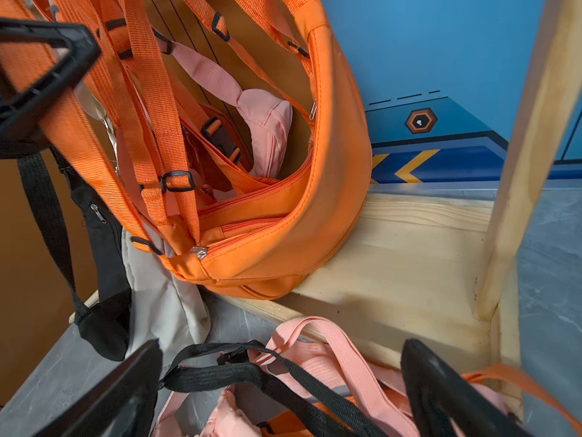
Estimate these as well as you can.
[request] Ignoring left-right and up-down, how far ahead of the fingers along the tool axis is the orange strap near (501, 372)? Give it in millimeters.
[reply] 72 mm
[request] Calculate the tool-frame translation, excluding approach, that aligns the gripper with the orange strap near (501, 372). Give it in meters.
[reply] 0.191 m to the right, 0.123 m down
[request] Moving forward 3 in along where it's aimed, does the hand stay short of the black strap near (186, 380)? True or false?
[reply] true
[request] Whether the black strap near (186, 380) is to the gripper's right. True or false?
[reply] false
